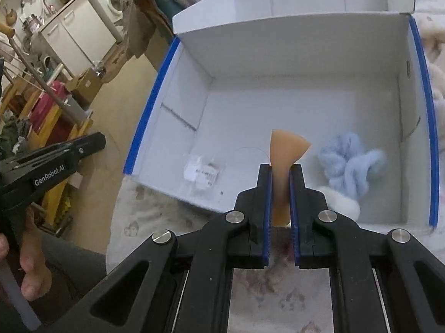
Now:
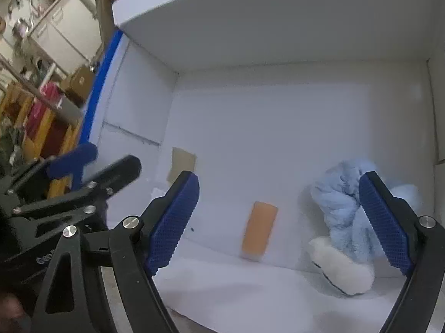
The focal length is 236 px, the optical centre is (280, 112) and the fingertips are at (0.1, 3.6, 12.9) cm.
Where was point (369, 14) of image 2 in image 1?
[356, 44]
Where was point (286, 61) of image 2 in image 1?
[298, 74]
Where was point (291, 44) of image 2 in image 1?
[303, 61]
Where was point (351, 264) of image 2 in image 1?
[344, 200]
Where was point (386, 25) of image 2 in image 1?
[367, 51]
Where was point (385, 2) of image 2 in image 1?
[366, 36]
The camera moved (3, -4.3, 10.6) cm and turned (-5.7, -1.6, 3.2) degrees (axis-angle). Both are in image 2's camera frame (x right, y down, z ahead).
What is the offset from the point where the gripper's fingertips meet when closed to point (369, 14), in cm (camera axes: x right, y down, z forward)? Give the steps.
In image 1: (356, 44)
Lens distortion: too large to triangulate
Estimated depth ≈ 17.2 cm
Right of the camera ≈ 7.3 cm
Down from the camera ≈ -8.1 cm
Offset = (right, down, depth) - fingertips = (7.3, -8.1, 17.2) - (0.1, 3.6, 12.9) = (7.2, -11.7, 4.3) cm
Between the fingers? no
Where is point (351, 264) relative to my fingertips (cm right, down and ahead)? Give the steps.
In image 1: (344, 200)
Lens distortion: too large to triangulate
Estimated depth ≈ 13.6 cm
Right of the camera ≈ 5.0 cm
Down from the camera ≈ 10.8 cm
Offset = (right, down, depth) - fingertips = (5.0, 10.8, 13.6) - (0.1, 3.6, 12.9) = (4.9, 7.2, 0.7) cm
Between the fingers? no
